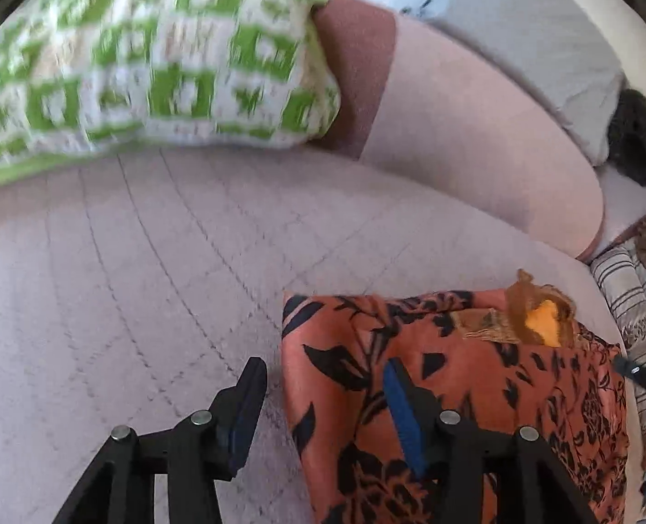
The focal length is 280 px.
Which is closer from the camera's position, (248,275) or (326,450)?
(326,450)

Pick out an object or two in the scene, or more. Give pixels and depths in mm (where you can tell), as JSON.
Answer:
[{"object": "pink backrest", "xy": [485, 161], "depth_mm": 319}, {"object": "pale quilted couch seat", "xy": [141, 275], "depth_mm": 139}, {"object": "grey cushion", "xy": [553, 56]}]

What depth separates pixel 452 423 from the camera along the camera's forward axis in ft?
0.226

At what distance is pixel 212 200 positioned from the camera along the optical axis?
0.639ft

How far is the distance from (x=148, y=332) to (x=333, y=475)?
111 millimetres

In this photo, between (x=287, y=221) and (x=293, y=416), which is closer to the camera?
(x=293, y=416)

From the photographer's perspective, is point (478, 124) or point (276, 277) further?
point (478, 124)

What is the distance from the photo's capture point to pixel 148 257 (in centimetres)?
14.8

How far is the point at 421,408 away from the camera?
8.0cm

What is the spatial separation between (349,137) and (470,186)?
0.177 meters

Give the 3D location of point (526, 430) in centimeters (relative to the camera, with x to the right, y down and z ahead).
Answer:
(6.4, 5.0, 5.9)

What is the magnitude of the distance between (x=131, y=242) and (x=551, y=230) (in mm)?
591

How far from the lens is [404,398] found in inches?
3.41

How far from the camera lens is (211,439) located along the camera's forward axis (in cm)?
6.7

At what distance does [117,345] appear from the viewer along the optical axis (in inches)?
4.35

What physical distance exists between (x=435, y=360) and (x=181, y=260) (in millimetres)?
158

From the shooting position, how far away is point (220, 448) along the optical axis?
64mm

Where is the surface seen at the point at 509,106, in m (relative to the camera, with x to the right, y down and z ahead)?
(0.264, -0.231, 0.295)
